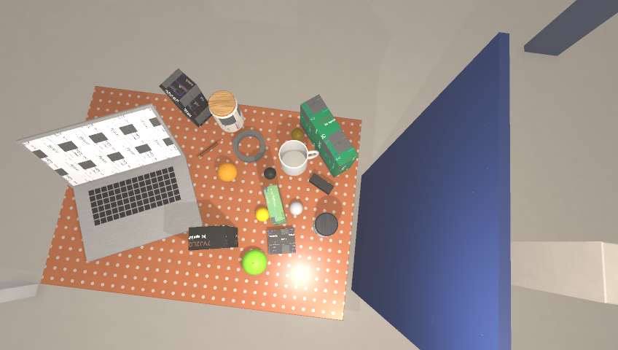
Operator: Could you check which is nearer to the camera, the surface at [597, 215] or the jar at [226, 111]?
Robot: the jar at [226, 111]
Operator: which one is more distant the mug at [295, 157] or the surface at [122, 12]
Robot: the surface at [122, 12]
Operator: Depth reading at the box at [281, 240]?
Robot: 98.4 centimeters
